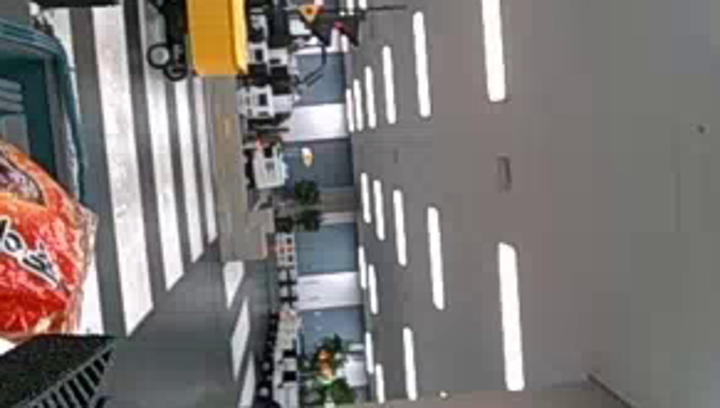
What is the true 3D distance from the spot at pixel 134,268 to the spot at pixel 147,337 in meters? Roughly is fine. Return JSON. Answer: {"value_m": 0.5}
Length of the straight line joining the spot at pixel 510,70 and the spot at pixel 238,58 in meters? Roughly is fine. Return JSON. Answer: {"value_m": 2.1}
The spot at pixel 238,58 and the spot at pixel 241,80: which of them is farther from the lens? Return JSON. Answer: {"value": "spot at pixel 241,80"}
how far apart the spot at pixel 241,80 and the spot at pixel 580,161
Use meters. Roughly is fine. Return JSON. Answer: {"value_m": 6.9}
